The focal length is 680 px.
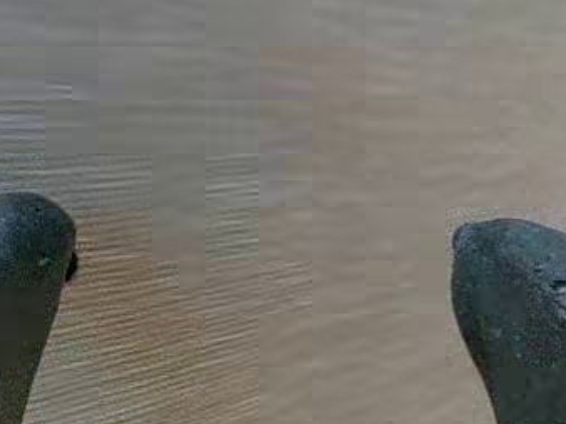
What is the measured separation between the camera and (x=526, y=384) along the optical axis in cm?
8.4

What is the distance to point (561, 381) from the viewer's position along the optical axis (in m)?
0.076

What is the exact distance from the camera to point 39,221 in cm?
8.6

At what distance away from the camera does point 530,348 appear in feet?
0.270

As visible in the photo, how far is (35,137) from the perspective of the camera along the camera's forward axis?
0.342 feet

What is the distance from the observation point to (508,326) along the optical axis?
0.288 ft

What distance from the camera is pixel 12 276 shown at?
75 millimetres

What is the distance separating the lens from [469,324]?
0.328ft

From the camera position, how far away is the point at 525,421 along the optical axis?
8.5 cm
